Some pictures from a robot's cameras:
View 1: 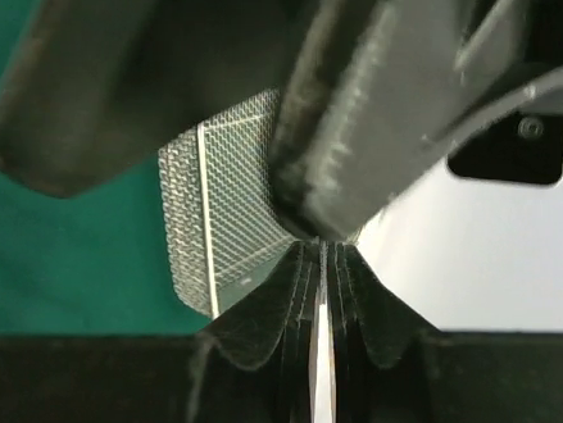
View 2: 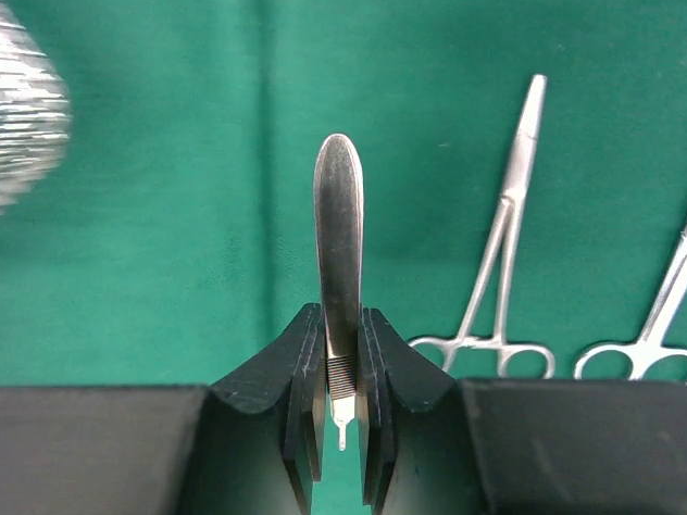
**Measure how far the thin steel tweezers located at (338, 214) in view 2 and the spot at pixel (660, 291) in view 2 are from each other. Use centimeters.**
The distance is about 15.0 cm.

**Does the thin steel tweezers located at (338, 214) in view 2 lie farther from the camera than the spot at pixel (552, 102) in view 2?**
no

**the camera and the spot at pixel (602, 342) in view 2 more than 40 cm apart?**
no

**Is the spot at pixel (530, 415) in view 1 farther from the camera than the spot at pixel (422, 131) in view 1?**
no

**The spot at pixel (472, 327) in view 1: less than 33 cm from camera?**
no

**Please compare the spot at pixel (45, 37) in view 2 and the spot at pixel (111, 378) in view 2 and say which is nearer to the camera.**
The spot at pixel (45, 37) in view 2 is closest.

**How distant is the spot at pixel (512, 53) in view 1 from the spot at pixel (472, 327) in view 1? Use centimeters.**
They're about 68.5 cm apart.

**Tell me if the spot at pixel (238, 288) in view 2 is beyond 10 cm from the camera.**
yes

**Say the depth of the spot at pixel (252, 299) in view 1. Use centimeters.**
Roughly 9.7 cm from the viewpoint.

